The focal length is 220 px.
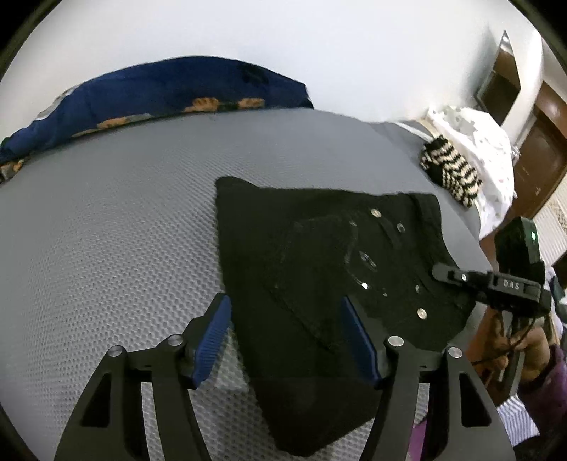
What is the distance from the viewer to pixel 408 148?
0.634m

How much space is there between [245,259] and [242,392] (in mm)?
98

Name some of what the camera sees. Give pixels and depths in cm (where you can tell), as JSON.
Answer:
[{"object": "pants", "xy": [319, 269], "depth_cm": 16.5}, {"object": "grey mesh bed", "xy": [106, 220]}]

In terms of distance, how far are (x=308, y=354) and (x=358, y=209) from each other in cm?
14.2

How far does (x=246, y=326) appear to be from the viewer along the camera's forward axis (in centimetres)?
14.0

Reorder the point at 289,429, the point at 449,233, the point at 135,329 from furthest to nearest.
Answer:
the point at 449,233, the point at 135,329, the point at 289,429

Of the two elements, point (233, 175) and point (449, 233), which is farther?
point (449, 233)

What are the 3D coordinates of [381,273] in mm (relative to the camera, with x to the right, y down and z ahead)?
(84, 27, 176)

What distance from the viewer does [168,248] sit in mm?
176

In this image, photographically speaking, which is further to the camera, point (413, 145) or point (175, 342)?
point (413, 145)

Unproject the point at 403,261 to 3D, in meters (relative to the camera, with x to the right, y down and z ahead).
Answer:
(0.116, 0.019, 0.190)

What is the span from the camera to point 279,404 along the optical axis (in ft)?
0.370

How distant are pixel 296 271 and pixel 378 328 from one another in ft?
0.288

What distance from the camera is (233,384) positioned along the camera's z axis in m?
0.121

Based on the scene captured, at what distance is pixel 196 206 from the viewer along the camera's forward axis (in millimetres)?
214

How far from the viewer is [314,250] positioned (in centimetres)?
17.3

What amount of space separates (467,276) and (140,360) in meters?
0.271

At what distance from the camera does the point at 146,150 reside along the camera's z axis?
0.257m
